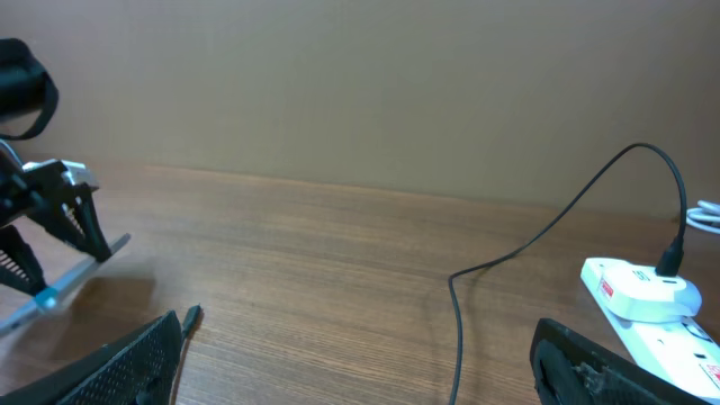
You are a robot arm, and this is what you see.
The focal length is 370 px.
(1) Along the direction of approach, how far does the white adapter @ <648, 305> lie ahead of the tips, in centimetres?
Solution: 17.1
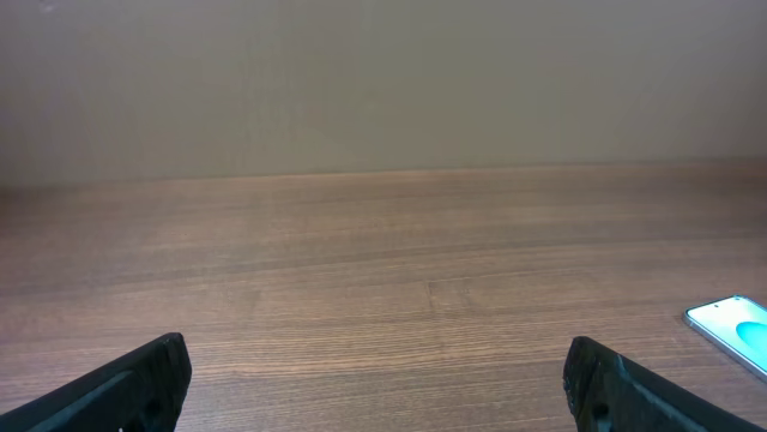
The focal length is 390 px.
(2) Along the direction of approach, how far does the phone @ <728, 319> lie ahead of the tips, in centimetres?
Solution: 18.6
